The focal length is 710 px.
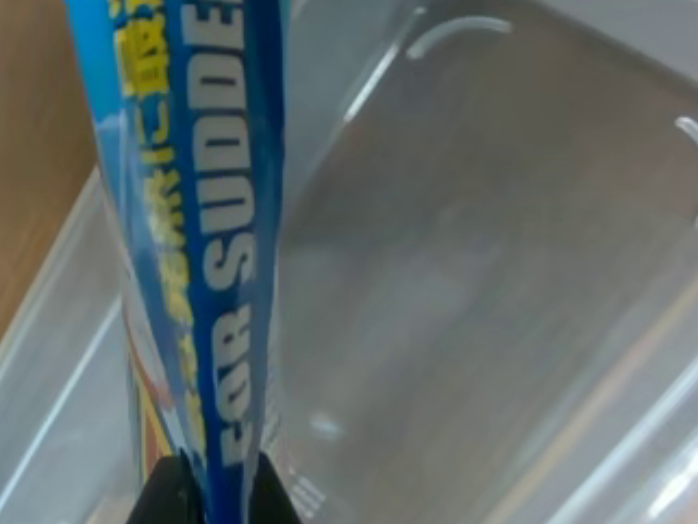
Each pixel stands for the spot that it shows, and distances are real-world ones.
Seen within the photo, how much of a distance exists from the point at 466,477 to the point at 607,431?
4.4 centimetres

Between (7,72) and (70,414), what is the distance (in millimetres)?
172

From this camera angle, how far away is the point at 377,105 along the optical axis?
9.62 inches

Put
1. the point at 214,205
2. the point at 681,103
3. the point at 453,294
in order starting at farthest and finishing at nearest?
the point at 453,294 > the point at 681,103 > the point at 214,205

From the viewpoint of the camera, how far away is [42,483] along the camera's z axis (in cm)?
23.1

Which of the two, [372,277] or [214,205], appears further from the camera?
[372,277]

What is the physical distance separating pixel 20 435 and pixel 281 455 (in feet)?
0.313

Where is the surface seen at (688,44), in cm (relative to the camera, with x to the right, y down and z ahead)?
(9.3, -6.1, 21.6)

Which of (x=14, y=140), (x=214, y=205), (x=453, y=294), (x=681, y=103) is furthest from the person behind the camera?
(x=14, y=140)

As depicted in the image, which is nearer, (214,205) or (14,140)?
(214,205)

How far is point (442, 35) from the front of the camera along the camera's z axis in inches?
9.34

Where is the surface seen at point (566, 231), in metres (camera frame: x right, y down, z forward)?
(0.063, -0.009, 0.227)

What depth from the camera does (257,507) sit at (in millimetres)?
79

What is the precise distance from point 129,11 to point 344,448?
205mm

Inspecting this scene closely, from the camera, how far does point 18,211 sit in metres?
0.298

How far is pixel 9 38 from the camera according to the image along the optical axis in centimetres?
29.9

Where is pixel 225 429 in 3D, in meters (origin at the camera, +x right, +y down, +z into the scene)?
(-0.013, 0.018, 0.074)

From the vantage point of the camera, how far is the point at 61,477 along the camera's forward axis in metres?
0.243

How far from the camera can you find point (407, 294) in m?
0.242

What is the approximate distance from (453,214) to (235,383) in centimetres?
17.1

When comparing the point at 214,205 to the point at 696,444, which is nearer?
the point at 214,205

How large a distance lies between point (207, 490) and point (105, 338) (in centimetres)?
14.3

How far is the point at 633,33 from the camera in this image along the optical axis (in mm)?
221
